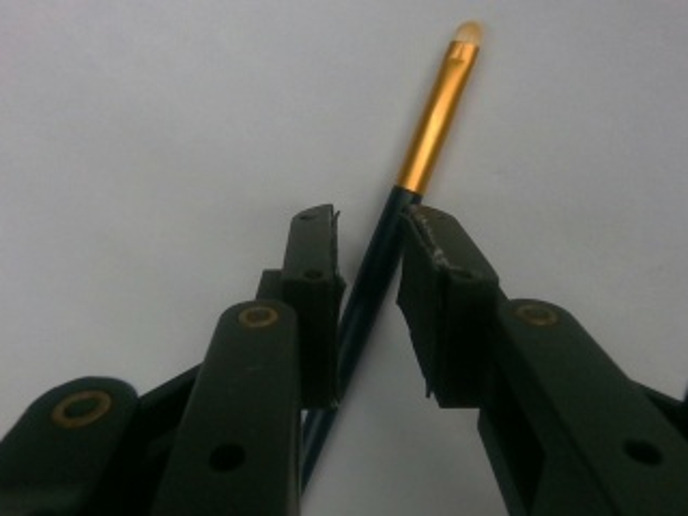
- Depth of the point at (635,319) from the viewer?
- 11.2 cm
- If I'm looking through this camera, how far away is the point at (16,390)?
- 13.2 cm
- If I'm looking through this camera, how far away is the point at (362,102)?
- 11.6 cm
